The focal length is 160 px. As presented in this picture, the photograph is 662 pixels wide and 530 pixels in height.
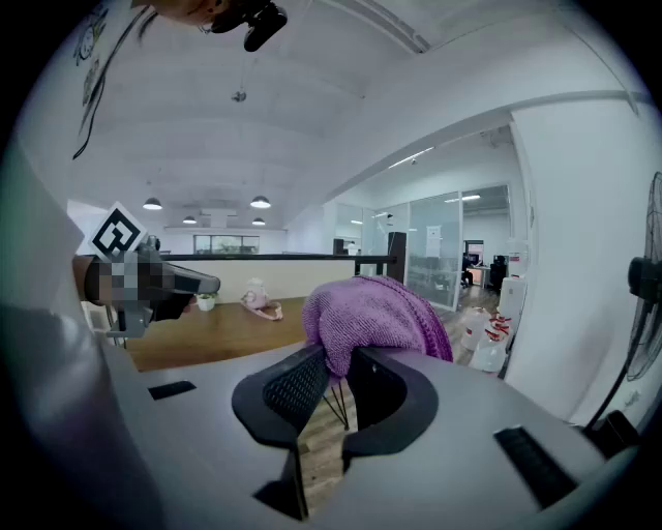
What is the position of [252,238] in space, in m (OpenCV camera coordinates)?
(-3.428, -0.942, 5.653)

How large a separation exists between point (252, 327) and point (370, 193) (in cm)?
493.0

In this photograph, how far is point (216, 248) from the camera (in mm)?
5001

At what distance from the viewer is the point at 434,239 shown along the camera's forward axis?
3105mm

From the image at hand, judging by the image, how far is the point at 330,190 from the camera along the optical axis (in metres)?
2.880

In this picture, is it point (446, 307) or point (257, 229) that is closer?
point (446, 307)

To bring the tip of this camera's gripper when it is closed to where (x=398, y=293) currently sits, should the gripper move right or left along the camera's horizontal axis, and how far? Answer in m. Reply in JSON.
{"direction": "right", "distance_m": 0.049}

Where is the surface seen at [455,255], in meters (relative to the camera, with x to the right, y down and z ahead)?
(2.349, -0.145, 2.717)

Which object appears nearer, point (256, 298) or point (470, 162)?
point (256, 298)

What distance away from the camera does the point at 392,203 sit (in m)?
4.017

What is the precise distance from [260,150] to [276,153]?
0.424 m

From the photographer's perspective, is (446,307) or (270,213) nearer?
(446,307)

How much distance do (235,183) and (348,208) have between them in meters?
3.779

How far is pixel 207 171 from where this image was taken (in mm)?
3280

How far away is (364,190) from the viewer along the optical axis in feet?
14.784

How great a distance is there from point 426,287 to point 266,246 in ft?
18.720

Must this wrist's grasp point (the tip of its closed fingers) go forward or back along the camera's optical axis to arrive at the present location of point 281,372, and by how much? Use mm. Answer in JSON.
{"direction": "back", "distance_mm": 46}

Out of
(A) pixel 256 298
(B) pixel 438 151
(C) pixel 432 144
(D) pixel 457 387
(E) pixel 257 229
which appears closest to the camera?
(D) pixel 457 387

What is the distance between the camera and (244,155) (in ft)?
10.365

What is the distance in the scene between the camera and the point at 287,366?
0.065 metres

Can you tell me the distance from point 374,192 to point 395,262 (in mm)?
3631

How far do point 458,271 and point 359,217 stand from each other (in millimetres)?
3092

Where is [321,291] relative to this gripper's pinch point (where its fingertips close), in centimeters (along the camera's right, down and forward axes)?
(-0.6, -3.3, 0.1)

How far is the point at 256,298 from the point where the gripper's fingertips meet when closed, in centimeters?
79.2

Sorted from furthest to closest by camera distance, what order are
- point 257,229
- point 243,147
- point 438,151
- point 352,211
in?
point 257,229 → point 352,211 → point 243,147 → point 438,151

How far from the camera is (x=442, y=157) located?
8.540 ft

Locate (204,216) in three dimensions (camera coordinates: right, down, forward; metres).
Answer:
(-5.154, -1.736, 4.701)
